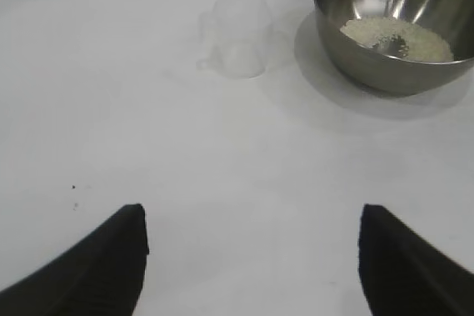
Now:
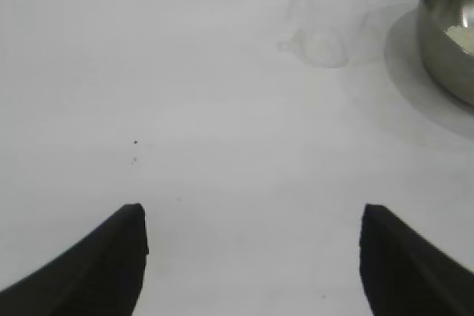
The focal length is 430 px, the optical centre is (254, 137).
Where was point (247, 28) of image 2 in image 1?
[164, 54]
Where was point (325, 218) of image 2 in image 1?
[272, 217]
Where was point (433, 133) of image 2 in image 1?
[351, 120]
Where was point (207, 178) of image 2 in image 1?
[154, 206]
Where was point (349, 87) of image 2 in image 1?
[270, 93]
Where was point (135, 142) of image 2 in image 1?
[73, 187]
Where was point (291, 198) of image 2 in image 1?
[238, 207]
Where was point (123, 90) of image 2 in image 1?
[52, 138]
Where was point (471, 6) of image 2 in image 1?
[361, 0]
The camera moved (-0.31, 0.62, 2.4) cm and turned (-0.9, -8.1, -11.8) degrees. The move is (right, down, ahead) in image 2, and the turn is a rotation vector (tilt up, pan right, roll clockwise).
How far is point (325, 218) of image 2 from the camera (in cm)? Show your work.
Same point in image 1: (272, 217)
Lens distortion: small
Without the rotation = (272, 217) rotated by (0.9, 8.1, 11.8) degrees = (317, 219)
Disparity in x = 317 - 325 = -8 px, too small to triangulate
Depth by eye ~ 36.4 cm
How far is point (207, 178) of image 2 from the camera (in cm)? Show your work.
Same point in image 1: (154, 206)
Lens distortion: small
Without the rotation = (154, 206) rotated by (0.9, 8.1, 11.8) degrees = (205, 182)
Disparity in y = 182 - 178 = 4 px, too small to triangulate
Depth by eye ~ 38.1 cm
